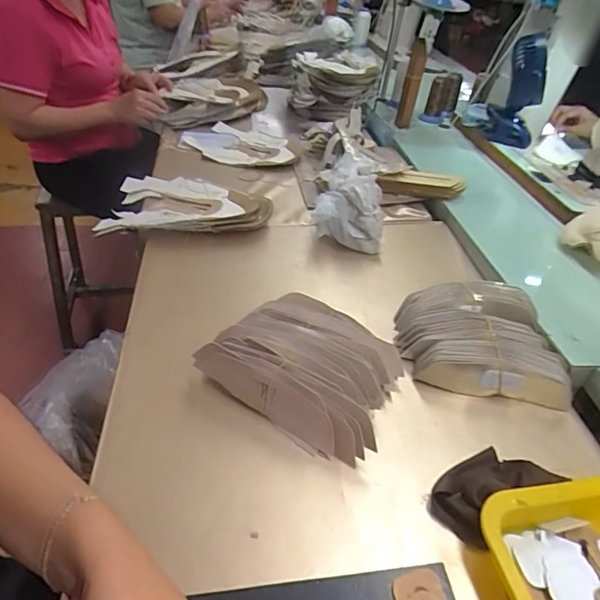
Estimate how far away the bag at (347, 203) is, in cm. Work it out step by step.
Edge pixels: (348, 152), (348, 248)
Real size ~ 16.8 cm
Size in pixels = 248 - 152 = 96 px
Focal length ~ 460 px
Depth = focal length * real size / size in pixels = 460 * 16.8 / 96 = 80.5 cm
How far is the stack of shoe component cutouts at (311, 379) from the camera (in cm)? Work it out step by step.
Edge pixels: (219, 333), (376, 451)
Real size ~ 22.3 cm
Size in pixels = sqrt((376 - 219)**2 + (451 - 333)**2) = 196 px
Depth = focal length * real size / size in pixels = 460 * 22.3 / 196 = 52.3 cm
